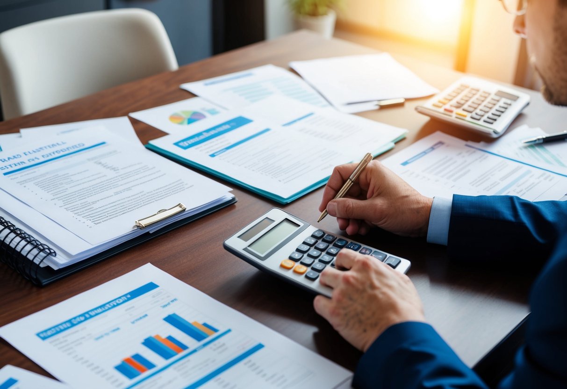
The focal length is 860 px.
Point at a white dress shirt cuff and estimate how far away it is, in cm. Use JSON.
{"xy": [439, 220], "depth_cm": 97.0}
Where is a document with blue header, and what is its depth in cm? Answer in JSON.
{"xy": [277, 146], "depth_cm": 116.0}
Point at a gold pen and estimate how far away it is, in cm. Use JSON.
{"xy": [350, 181], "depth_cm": 100.2}
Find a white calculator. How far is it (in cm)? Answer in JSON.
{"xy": [298, 249], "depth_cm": 92.2}
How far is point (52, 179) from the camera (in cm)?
105.6
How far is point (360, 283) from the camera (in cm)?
85.1
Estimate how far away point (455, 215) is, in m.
0.970
